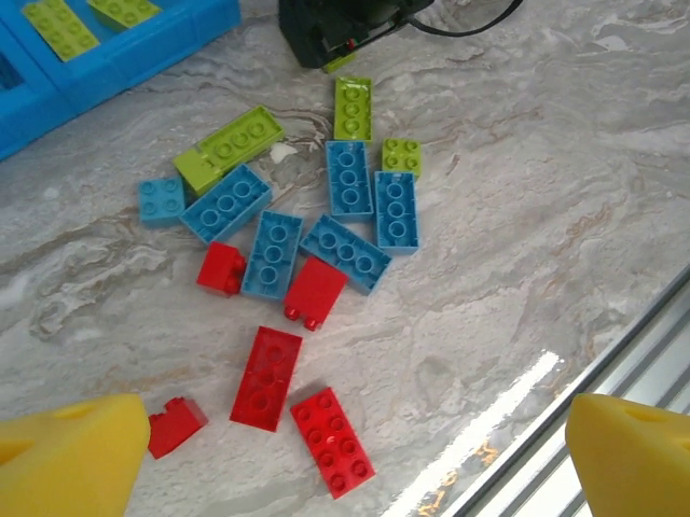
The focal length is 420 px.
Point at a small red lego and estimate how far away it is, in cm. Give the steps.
Position in the image: (319, 282)
Opposite edges: (300, 316), (329, 266)
Size in the image = sqrt((329 - 300)**2 + (316 - 266)**2) = 58 px
Physical size ~ 4.0 cm
Depth = focal length * physical size / size in the image = 420 * 4.0 / 58 = 29.0 cm
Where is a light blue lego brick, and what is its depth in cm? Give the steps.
Position in the image: (329, 241)
Opposite edges: (312, 228), (380, 277)
Size in the image = sqrt((380 - 312)**2 + (277 - 228)**2) = 84 px
Physical size ~ 6.3 cm
Depth = focal length * physical size / size in the image = 420 * 6.3 / 84 = 31.5 cm
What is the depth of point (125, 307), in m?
0.305
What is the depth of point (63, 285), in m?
0.304
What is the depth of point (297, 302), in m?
0.289
